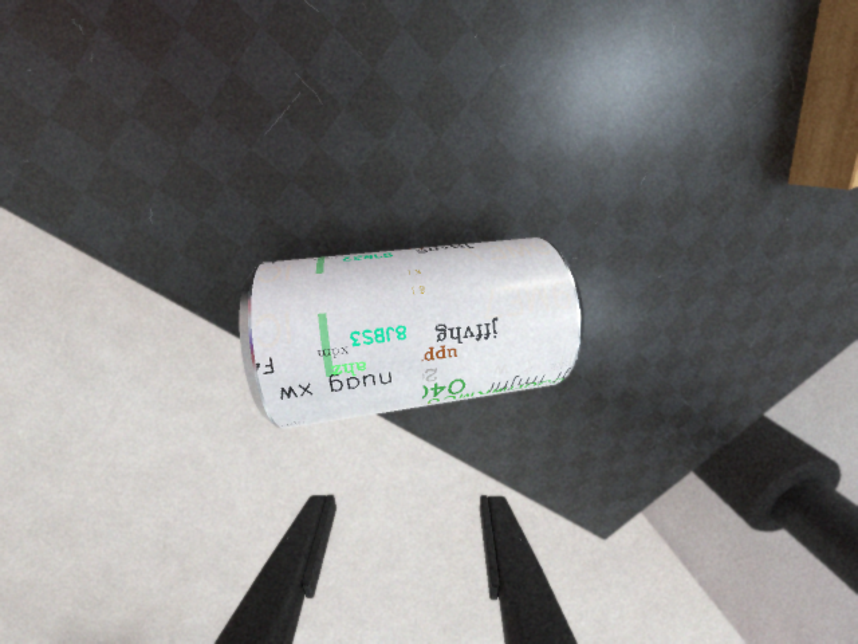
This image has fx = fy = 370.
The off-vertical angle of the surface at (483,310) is 57 deg.
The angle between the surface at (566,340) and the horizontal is 7 deg.
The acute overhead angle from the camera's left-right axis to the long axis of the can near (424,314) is 2 deg.
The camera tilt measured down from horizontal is 62 deg.
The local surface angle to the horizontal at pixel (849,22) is 90 deg.
